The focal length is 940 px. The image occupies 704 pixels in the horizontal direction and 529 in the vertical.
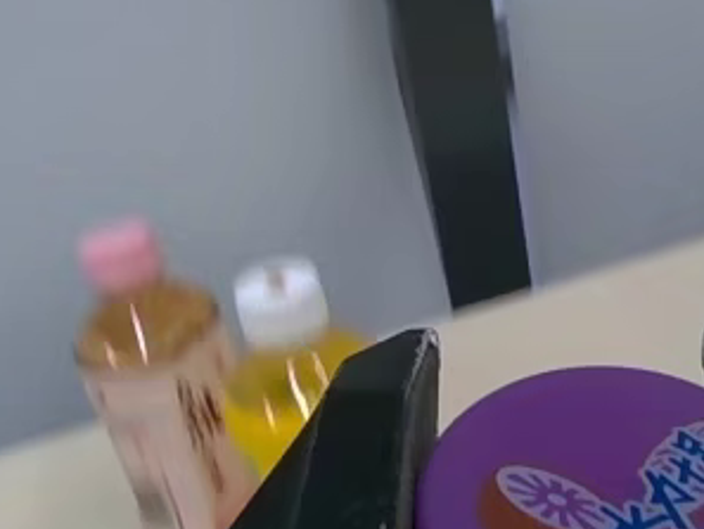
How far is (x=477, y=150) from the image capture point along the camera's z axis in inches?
23.31

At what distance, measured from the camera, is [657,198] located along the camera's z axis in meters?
0.67

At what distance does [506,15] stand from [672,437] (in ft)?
1.78

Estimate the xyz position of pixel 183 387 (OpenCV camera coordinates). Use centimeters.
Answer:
(-6.4, 4.8, 37.7)

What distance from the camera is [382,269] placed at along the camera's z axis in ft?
2.09

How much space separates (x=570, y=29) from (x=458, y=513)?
0.58m

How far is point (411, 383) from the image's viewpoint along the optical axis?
0.268 ft

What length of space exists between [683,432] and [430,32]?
0.50 m

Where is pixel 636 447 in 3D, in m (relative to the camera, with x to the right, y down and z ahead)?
(0.022, 0.014, 0.071)

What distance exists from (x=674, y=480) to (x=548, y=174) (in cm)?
59.6

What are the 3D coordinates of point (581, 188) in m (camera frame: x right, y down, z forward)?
(0.166, -0.055, 0.658)

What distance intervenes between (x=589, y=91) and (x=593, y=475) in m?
0.59

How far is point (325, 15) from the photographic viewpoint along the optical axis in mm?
563

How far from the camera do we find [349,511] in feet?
0.22

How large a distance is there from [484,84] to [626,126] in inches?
5.28

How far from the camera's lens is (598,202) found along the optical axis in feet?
2.18

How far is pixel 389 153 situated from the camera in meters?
0.61

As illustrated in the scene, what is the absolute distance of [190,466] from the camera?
1.286 feet
